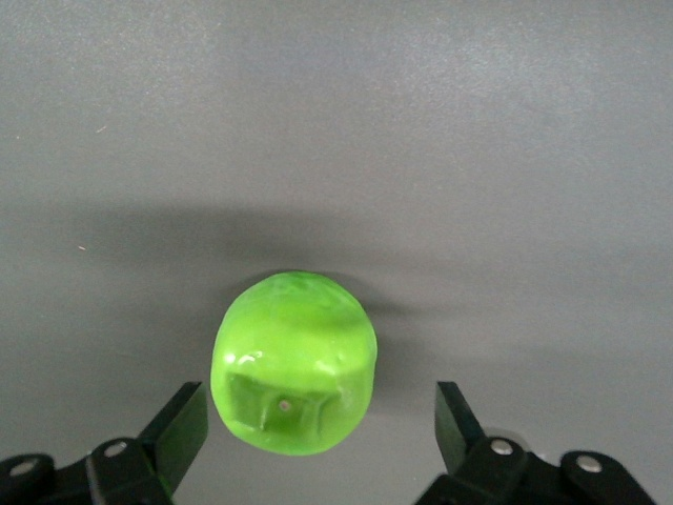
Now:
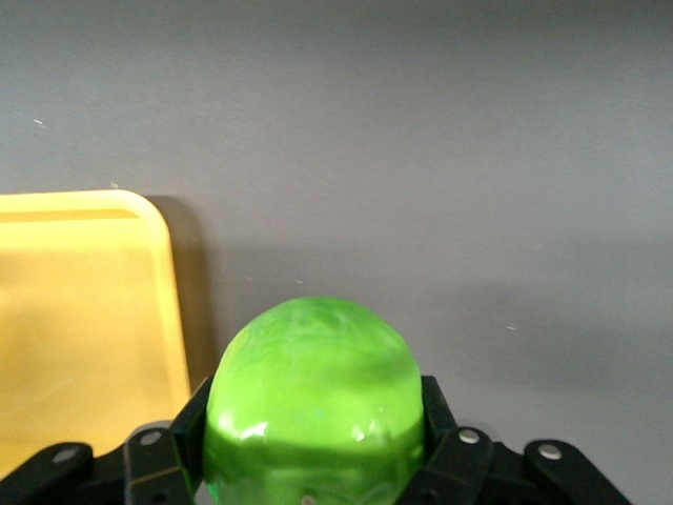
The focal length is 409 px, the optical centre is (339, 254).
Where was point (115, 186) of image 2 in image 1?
out of view
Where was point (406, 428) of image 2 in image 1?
moved
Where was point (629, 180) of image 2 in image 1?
[213, 39]
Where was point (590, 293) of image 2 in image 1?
[177, 206]
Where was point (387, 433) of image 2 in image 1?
moved
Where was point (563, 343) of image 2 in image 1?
[149, 276]
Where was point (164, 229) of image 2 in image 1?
out of view
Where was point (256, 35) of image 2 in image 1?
out of view
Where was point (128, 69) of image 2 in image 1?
out of view
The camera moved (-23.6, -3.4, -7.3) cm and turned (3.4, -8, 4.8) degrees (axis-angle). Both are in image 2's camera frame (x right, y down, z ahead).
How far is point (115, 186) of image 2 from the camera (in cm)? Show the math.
Match in image 1: out of view, so can't triangulate
Depth by eye ~ 32.9 cm
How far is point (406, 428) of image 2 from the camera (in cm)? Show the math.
Match in image 1: it moved, so can't triangulate
Depth by eye ~ 11.2 cm
